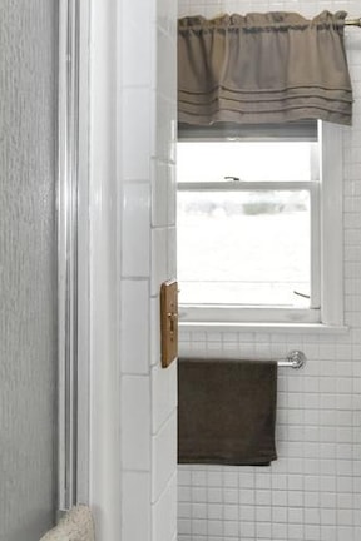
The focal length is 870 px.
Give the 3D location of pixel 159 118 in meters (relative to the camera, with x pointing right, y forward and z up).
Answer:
(-0.04, 1.50, 0.27)

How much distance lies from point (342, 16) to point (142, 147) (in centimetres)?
176

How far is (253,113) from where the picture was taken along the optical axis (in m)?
3.00

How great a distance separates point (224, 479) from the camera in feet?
10.5

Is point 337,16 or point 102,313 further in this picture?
point 337,16

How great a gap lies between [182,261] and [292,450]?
0.78 metres

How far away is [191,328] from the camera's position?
10.4 ft

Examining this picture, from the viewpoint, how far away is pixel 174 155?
1.65 metres

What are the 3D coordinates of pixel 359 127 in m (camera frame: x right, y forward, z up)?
(0.64, 3.05, 0.51)

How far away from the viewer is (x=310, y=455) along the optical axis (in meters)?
3.15

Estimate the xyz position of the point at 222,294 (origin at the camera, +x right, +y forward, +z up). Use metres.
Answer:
(0.16, 3.22, -0.09)

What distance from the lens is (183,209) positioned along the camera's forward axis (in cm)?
323

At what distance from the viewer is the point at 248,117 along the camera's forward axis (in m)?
2.99

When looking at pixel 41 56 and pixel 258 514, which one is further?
pixel 258 514

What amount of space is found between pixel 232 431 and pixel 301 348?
0.38 m

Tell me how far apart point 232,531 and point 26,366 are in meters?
2.21

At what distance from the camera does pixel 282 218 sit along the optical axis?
3.18 meters

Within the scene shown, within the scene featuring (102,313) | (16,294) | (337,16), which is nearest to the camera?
(16,294)

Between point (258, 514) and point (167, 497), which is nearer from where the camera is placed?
point (167, 497)

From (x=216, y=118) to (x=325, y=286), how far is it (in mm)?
714

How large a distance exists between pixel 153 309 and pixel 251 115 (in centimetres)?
166

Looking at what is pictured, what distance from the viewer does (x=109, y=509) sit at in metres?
1.41

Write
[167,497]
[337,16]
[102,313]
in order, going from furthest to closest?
[337,16]
[167,497]
[102,313]
